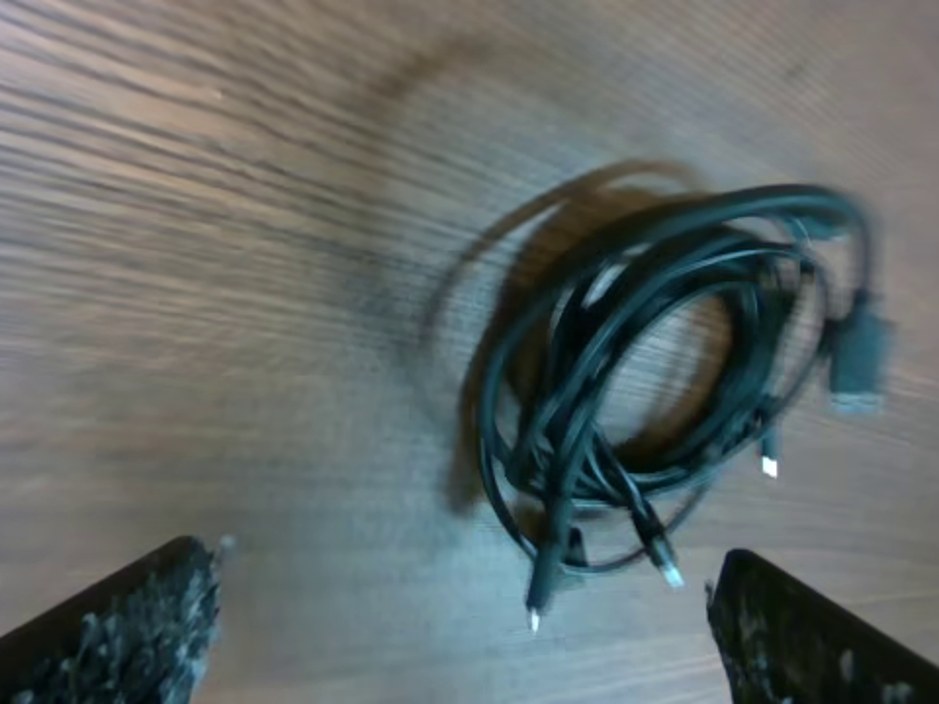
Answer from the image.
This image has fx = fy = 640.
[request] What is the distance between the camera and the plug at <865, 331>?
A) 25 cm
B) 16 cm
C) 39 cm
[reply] B
